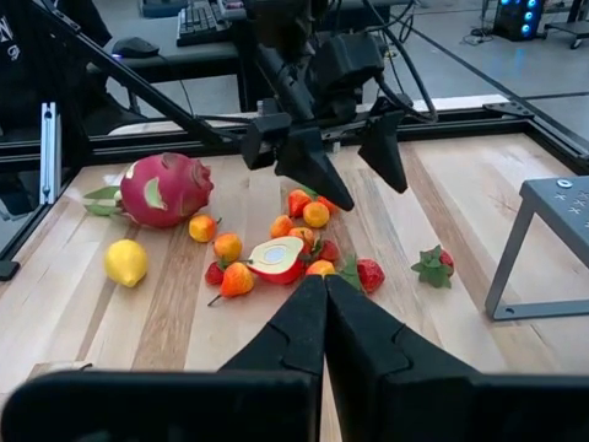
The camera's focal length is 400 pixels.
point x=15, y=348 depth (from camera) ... 0.36m
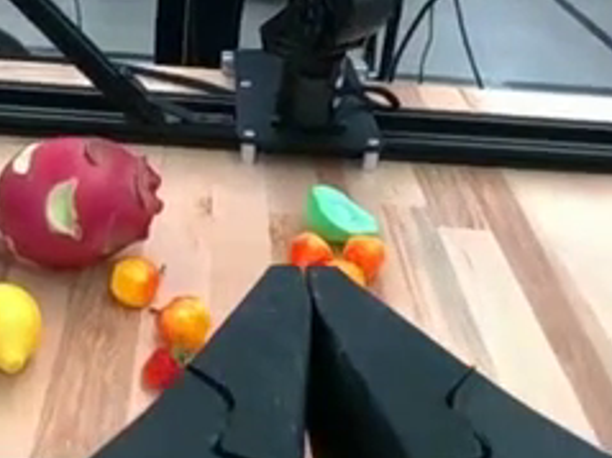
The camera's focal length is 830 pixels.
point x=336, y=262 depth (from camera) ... 0.57m
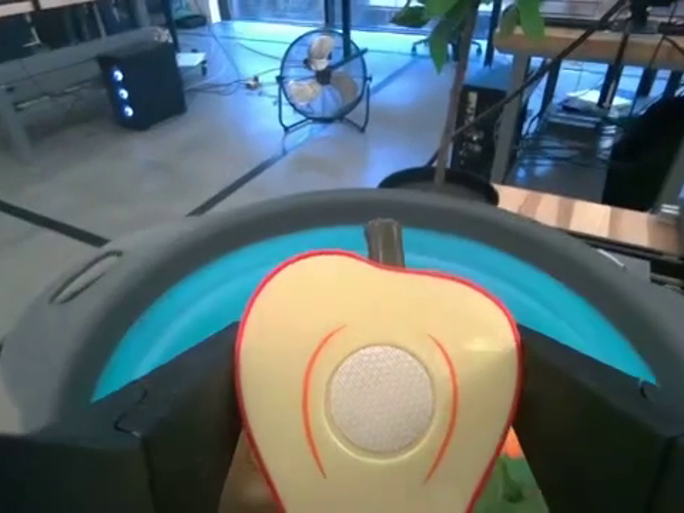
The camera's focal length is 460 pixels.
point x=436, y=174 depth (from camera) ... 0.46m
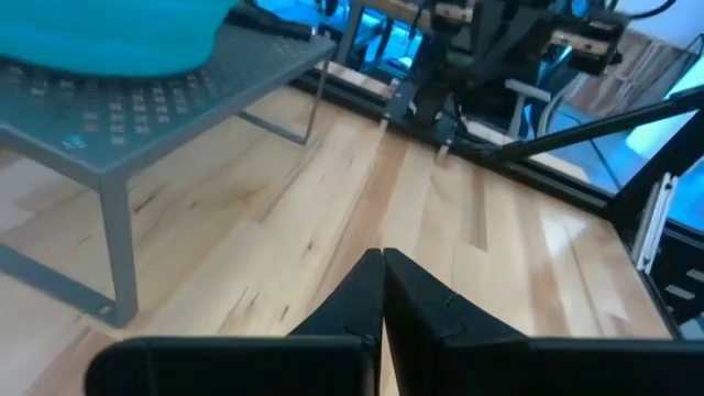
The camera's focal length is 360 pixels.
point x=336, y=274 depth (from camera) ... 0.33m
